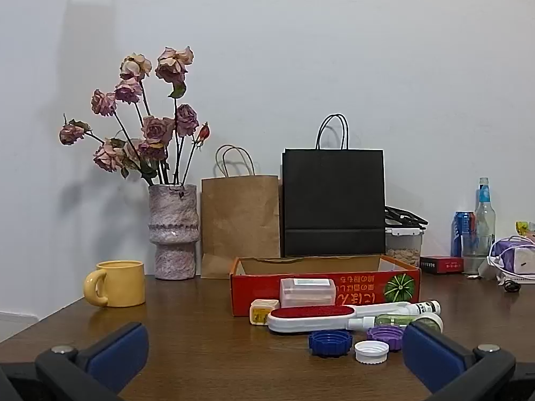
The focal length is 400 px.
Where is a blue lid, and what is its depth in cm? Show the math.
Position in the image: (324, 343)
Opposite edges: (308, 343), (352, 343)
Size in the image = 352 - 308 = 44 px
Physical size ~ 5.3 cm
Depth = focal length * physical size / size in the image = 400 * 5.3 / 44 = 48.2 cm
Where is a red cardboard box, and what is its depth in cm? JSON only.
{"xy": [363, 278], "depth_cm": 65.4}
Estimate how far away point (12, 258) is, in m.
1.074
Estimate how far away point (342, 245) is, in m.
0.977
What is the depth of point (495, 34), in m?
1.066
